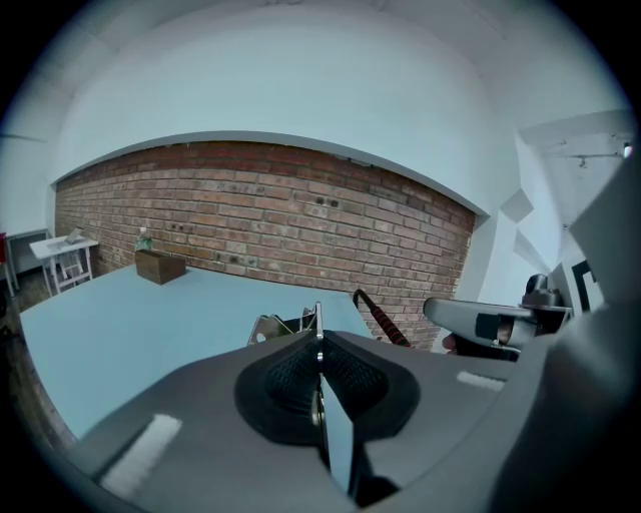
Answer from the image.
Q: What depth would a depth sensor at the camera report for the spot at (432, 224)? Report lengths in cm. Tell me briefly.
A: 77.5 centimeters from the camera.
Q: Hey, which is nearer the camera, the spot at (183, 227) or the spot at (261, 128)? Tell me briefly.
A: The closer one is the spot at (261, 128).
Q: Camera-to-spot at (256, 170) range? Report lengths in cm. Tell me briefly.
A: Estimated at 63.1 centimeters.
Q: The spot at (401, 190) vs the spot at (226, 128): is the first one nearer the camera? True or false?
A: false
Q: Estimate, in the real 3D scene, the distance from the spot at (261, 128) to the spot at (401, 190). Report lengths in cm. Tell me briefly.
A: Roughly 73.0 centimeters in a straight line.
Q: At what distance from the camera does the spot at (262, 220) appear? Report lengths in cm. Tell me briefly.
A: I'd estimate 68.4 centimeters.
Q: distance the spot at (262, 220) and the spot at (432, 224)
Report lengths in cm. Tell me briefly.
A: They're about 95.3 centimeters apart.
